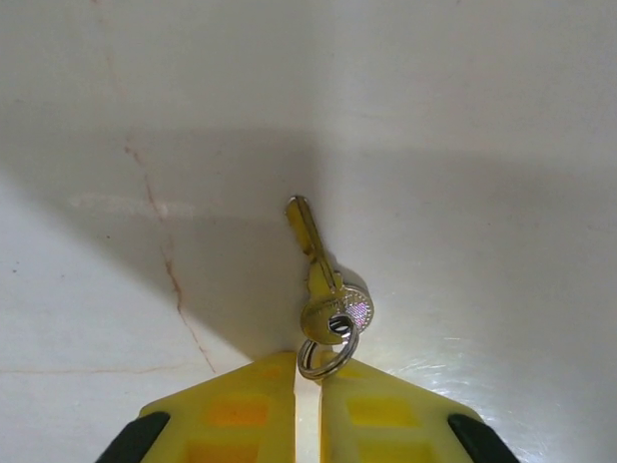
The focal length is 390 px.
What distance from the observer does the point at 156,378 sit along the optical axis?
95mm

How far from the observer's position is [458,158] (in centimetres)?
7.0

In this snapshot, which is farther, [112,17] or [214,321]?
[214,321]

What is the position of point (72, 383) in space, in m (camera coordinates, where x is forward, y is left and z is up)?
(0.097, 0.059, -0.038)

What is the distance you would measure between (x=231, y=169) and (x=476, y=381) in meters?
0.076

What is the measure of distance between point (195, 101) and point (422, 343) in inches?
2.74

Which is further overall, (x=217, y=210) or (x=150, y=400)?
(x=150, y=400)

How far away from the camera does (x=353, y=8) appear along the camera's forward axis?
0.198ft

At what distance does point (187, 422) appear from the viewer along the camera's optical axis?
0.200 ft

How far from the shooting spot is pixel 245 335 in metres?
0.089

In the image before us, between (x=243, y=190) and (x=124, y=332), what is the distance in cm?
4.6

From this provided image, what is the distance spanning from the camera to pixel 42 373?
3.75 inches

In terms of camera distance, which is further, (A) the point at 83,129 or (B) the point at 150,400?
(B) the point at 150,400

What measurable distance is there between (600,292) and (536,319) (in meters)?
0.014

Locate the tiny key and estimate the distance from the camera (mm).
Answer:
(319, 260), 78 mm

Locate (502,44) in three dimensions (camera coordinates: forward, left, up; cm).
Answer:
(6.2, -3.1, 3.0)

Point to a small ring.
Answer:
(324, 358)

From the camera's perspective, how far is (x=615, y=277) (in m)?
0.081

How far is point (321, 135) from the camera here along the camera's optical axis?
6.9 centimetres
